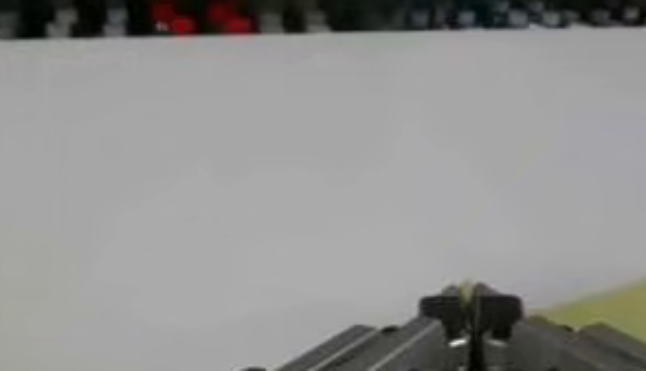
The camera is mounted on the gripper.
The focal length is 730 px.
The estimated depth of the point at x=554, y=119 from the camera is 420mm.
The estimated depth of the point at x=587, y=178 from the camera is 363mm.
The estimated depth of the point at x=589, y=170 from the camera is 372mm.
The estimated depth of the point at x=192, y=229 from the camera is 311mm.
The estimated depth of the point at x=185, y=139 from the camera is 374mm.
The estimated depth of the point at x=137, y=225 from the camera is 313mm.
